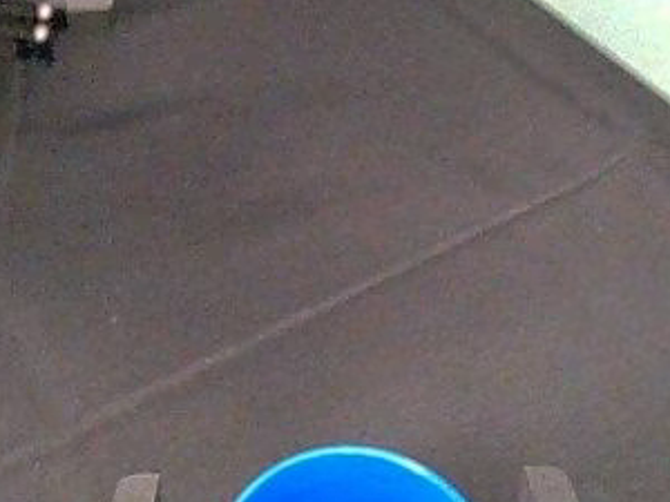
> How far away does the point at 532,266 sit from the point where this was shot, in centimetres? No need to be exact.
Depth: 39 centimetres.
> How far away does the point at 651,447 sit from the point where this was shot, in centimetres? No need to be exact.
Depth: 34 centimetres.
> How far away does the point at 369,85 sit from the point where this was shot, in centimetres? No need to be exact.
Depth: 47 centimetres.
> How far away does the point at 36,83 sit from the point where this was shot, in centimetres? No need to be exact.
Depth: 46 centimetres.
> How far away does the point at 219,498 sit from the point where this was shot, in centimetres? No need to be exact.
Depth: 31 centimetres.
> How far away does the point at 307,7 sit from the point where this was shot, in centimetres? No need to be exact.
Depth: 51 centimetres.
